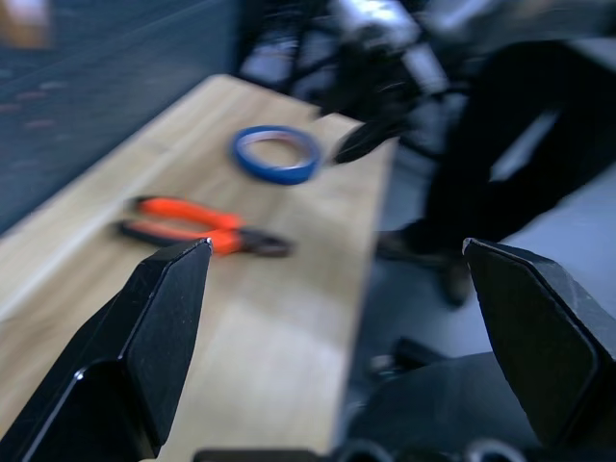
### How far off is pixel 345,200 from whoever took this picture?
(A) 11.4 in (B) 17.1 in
B

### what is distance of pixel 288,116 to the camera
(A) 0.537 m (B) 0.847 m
A

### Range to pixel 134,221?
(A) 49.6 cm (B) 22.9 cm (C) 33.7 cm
C

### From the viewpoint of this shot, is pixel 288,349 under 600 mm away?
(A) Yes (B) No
A

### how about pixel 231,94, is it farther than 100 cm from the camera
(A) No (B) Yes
A

